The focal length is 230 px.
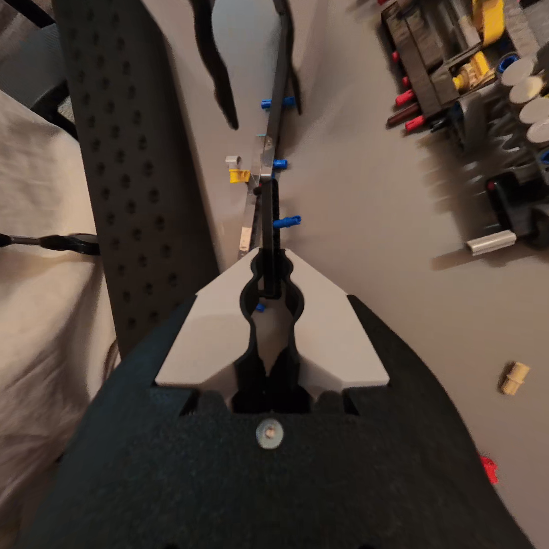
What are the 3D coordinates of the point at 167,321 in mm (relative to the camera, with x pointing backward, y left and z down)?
(-83, 38, 17)

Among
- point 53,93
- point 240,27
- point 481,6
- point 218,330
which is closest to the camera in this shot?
point 218,330

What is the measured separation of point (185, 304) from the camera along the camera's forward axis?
90 mm

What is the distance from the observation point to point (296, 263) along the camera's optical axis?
0.115 meters

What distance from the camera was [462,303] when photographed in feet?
0.395

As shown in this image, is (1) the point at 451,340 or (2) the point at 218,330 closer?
(2) the point at 218,330

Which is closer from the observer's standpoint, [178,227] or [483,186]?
[483,186]

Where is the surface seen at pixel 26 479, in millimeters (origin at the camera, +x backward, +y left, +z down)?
(-207, 223, 185)

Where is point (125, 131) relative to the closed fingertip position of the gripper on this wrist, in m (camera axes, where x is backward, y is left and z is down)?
(-0.026, 0.114, -0.096)

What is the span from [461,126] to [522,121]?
1.22 inches

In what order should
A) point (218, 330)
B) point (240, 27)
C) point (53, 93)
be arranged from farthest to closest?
point (53, 93), point (240, 27), point (218, 330)

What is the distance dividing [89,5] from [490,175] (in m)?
0.324

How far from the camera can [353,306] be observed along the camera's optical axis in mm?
89

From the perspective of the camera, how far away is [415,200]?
0.128 meters

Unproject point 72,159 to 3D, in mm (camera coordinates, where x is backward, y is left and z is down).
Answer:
(-238, 208, -119)

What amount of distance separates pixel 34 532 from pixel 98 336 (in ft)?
0.758

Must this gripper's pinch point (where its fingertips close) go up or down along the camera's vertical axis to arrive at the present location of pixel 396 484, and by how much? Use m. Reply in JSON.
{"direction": "down", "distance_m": 0.054}

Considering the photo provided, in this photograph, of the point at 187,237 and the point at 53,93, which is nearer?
the point at 187,237

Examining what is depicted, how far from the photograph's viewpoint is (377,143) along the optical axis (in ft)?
0.445

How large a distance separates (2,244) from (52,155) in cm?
11.5

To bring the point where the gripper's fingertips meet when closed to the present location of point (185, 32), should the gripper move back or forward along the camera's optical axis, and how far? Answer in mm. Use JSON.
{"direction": "back", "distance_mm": 54}

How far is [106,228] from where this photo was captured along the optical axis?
0.612 ft

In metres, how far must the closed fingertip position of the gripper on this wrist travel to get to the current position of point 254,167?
0.062

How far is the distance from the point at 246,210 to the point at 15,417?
0.248 m

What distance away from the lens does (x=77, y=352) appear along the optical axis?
22.1cm

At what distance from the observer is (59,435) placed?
22.0cm

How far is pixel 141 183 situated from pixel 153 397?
0.543 ft
